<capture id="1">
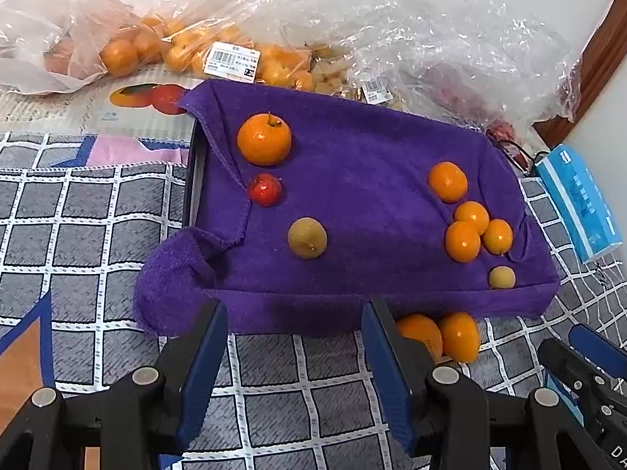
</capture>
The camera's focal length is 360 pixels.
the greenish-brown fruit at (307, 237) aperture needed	2.7cm
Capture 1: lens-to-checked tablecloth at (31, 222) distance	20.5cm
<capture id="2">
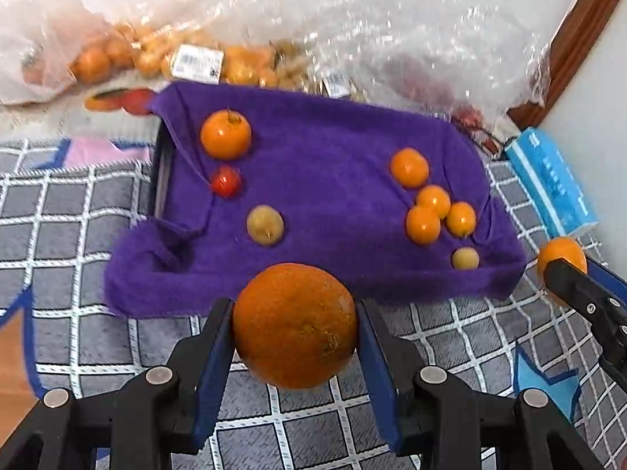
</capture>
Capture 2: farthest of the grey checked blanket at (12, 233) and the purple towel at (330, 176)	the purple towel
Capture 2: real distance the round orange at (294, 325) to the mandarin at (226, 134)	21.3cm
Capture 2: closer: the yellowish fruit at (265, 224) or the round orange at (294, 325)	the round orange
